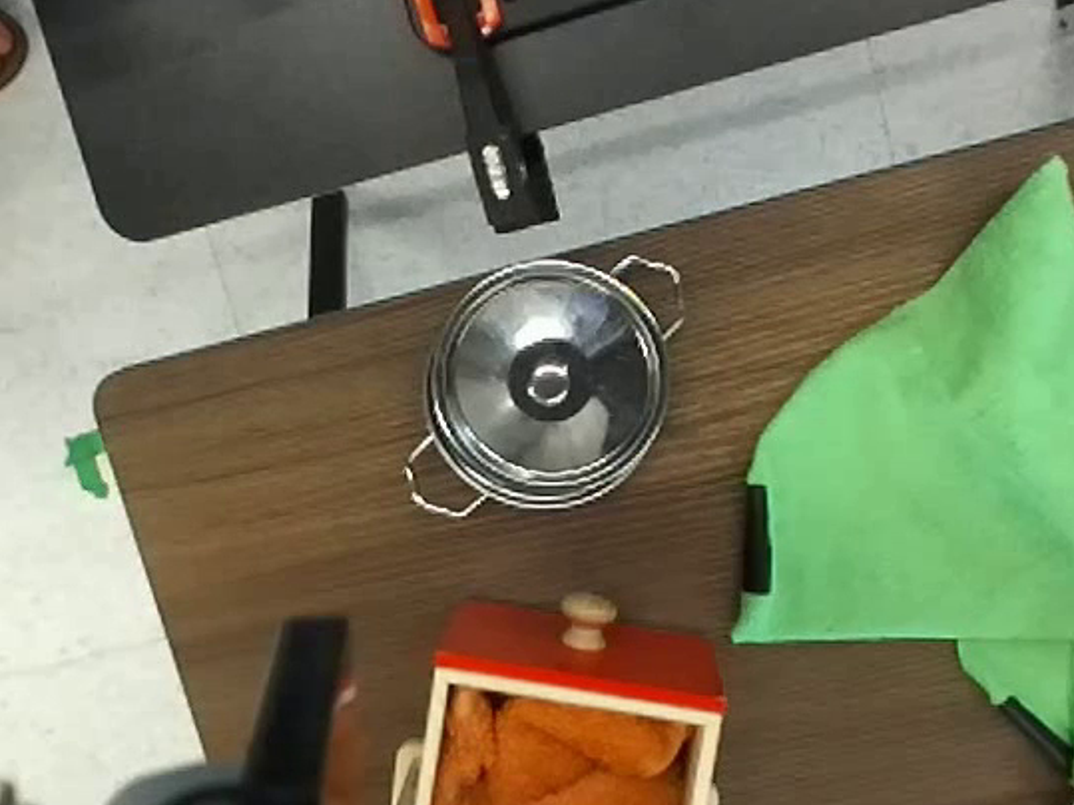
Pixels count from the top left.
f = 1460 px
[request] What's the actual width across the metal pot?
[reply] 0.10 m
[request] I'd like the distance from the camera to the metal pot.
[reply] 0.62 m
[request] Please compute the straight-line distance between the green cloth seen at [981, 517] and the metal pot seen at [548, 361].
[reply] 0.19 m
